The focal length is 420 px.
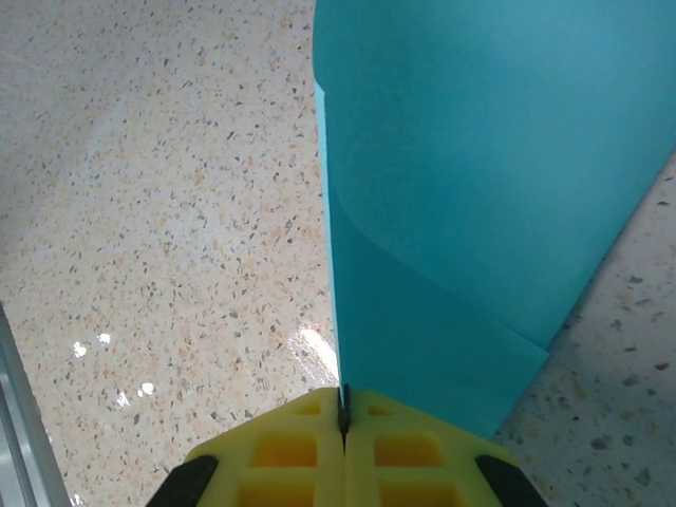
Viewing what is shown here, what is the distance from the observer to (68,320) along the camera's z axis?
0.740ft

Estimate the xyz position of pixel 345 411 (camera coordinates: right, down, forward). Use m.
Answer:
(0.001, 0.029, 0.078)

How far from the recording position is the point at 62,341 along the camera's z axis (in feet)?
0.739

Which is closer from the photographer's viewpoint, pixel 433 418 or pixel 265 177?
pixel 433 418

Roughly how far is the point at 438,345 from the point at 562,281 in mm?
35

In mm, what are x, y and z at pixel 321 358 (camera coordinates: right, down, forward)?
(-6, 34, 139)

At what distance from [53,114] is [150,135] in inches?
4.66

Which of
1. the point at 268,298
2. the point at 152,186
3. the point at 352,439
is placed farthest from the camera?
the point at 152,186

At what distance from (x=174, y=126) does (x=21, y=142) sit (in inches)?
6.89

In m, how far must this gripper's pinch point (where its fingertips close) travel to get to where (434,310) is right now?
0.037

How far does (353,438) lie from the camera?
2.66 inches

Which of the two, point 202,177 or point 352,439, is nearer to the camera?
point 352,439

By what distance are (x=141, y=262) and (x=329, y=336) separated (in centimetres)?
11.3

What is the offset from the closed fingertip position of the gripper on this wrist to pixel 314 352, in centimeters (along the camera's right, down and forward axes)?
(-1.0, -0.2, 4.8)

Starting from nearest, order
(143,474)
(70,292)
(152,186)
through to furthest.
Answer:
(143,474), (152,186), (70,292)

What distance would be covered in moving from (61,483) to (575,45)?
282 mm

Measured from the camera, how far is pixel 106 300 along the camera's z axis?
20.9 centimetres

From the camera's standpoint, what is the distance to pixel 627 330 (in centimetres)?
9.7

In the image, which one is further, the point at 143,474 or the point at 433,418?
the point at 143,474

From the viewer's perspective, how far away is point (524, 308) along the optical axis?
0.350 ft

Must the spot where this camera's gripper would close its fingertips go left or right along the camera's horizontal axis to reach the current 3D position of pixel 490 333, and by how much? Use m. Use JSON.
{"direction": "right", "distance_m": 0.038}

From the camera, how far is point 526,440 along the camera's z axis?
0.105 metres

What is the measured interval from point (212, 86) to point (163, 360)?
127 mm

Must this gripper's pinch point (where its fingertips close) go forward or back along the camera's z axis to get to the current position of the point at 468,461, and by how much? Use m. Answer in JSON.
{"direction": "back", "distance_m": 0.032}

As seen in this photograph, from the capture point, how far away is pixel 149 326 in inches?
7.41

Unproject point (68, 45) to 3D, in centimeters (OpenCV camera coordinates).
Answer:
(-18.5, -14.4, 27.8)

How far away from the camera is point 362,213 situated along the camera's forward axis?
122mm
